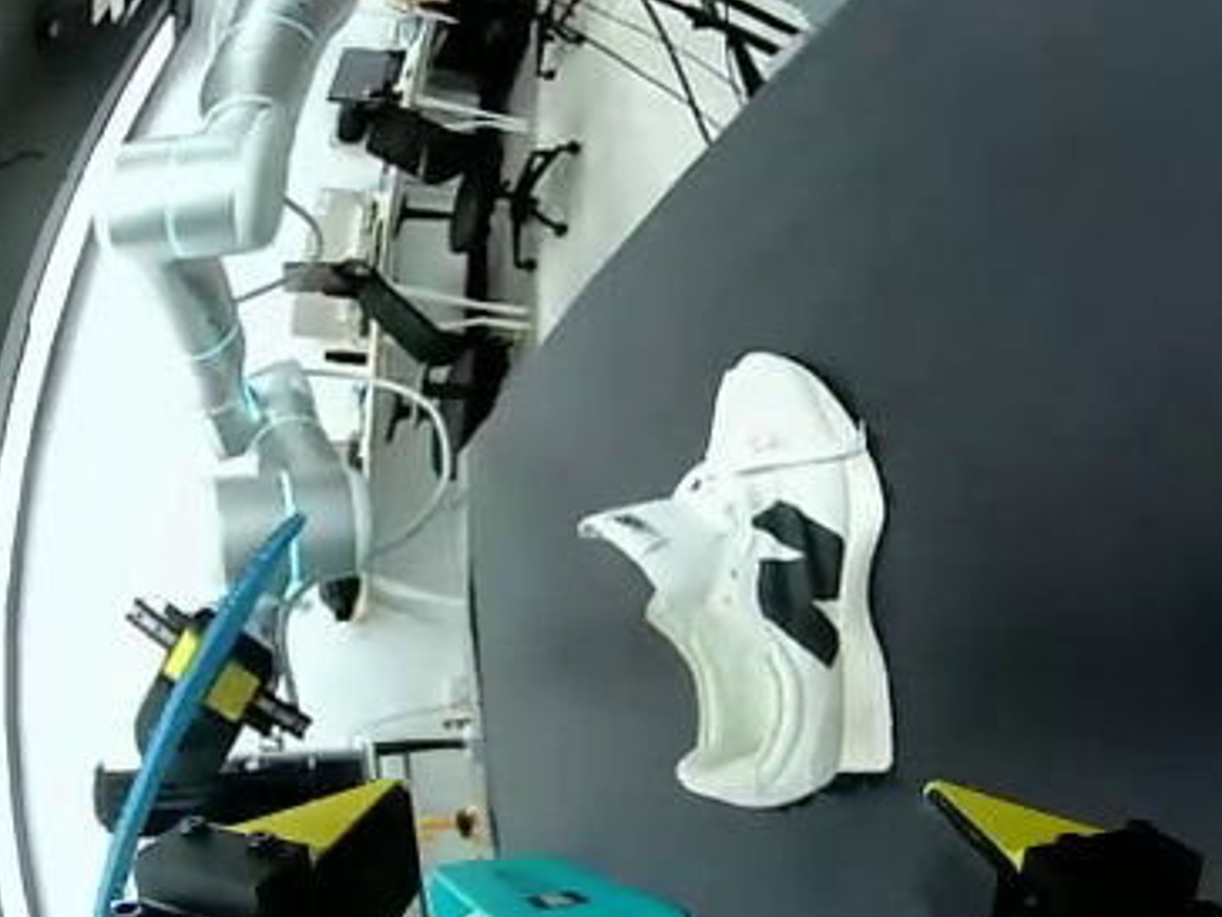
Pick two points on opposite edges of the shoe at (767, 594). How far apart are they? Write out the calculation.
Actual span ~ 21.5 cm
Edge pixels: (708, 448), (839, 772)
Span in the image = sqrt((839 - 708)**2 + (772 - 448)**2) = 349 px
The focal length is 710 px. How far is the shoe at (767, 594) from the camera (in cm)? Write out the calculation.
Depth = focal length * actual span / span in the image = 710 * 21.5 / 349 = 43.7 cm
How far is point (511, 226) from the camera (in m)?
3.342
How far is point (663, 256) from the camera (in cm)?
67.0
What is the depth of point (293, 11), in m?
0.523
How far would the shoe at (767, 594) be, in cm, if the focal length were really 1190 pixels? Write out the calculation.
Depth = focal length * actual span / span in the image = 1190 * 21.5 / 349 = 73.3 cm
